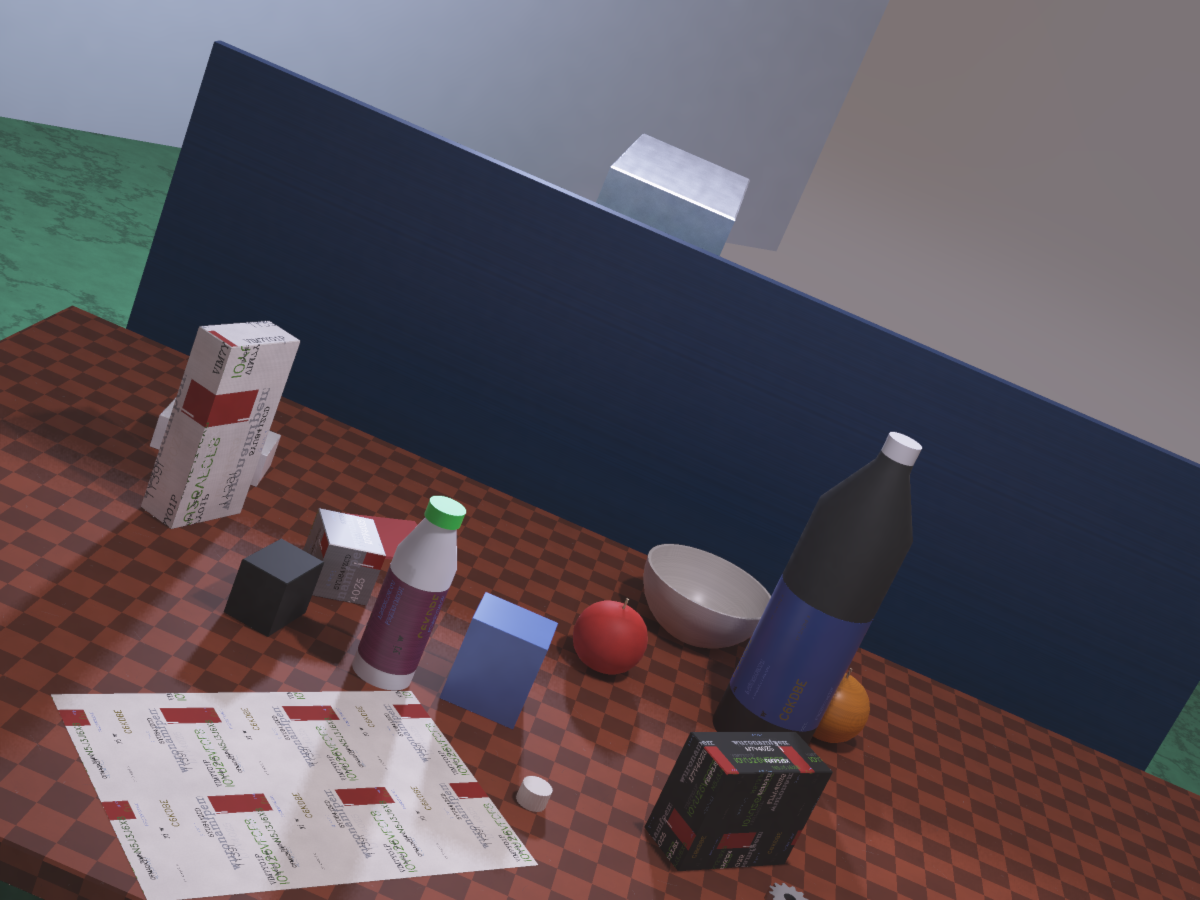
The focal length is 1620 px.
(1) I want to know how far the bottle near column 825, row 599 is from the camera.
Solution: 1.37 meters
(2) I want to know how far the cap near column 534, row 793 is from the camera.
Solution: 1.22 meters
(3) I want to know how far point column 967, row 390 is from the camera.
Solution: 1.87 meters
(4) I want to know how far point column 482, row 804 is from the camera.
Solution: 1.21 meters
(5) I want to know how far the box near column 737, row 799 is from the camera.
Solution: 1.22 meters
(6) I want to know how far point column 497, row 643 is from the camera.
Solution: 1.30 meters
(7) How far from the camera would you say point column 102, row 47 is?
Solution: 4.52 meters
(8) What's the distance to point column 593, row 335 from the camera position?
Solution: 1.92 meters
